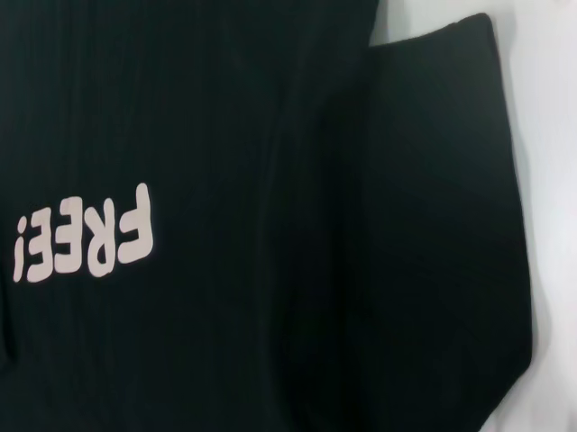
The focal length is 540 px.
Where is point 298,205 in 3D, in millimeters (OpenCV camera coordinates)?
(2, -6, 266)

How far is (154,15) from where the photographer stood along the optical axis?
1.176ft

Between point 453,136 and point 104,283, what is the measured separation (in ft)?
0.806

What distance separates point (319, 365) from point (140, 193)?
6.60 inches

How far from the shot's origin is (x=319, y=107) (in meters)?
0.267

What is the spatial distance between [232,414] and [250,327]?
0.046 metres

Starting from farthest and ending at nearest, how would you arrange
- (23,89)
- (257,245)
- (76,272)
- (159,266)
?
(23,89) → (76,272) → (159,266) → (257,245)

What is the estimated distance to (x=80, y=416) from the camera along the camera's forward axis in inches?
14.18

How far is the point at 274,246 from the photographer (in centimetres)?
26.9

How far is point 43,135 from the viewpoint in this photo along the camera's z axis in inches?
16.99

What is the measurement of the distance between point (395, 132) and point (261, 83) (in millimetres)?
86

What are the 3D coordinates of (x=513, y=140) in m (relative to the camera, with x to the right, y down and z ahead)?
(0.085, -0.030, 0.214)

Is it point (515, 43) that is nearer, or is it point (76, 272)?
point (515, 43)

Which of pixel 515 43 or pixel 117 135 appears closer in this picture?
pixel 515 43

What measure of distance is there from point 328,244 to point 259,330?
0.059 meters

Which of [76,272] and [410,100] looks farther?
[76,272]

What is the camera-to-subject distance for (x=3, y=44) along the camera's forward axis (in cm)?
49.5

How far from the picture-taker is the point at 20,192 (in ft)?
1.460

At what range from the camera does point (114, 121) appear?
37.3 cm

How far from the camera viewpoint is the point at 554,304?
199 mm

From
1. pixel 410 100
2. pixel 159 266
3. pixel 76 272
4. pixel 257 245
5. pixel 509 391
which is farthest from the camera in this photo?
pixel 76 272

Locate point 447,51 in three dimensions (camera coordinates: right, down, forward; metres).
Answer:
(0.065, -0.070, 0.233)

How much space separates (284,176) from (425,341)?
4.12 inches
